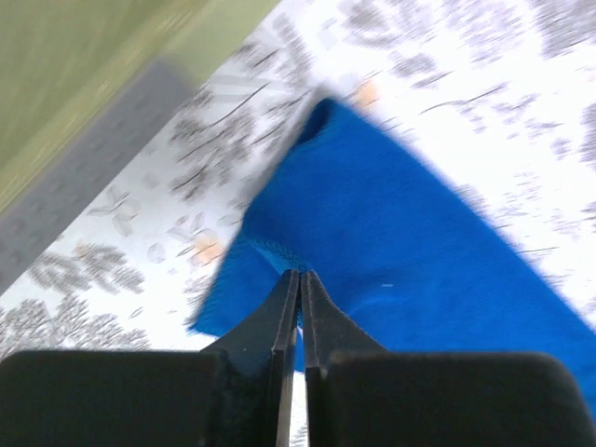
Input: Check the photo: how much farther is point (527, 347) than point (335, 127) in centimetres? Tell me briefly.
Output: Approximately 12.6 cm.
Input: Check the photo: how much farther is point (175, 208) than point (432, 408) in centimetres? Tell me briefly.
Output: Approximately 15.0 cm.
Input: Check the photo: how much farther is point (429, 275) than point (257, 97) in centimetres? Tell me briefly.
Output: Approximately 7.6 cm.
Input: i need the depth for point (201, 205)
Give it in centimetres. Tell me briefly.
Output: Close to 18.5 cm.
Input: how far away is point (175, 208) from point (527, 347)
Give it in centimetres. Tell me briefly.
Output: The distance is about 30.1 cm.
Input: How far from point (201, 205) is point (432, 408) in centimetres? Tell me briefly.
Output: That's roughly 16.5 cm.
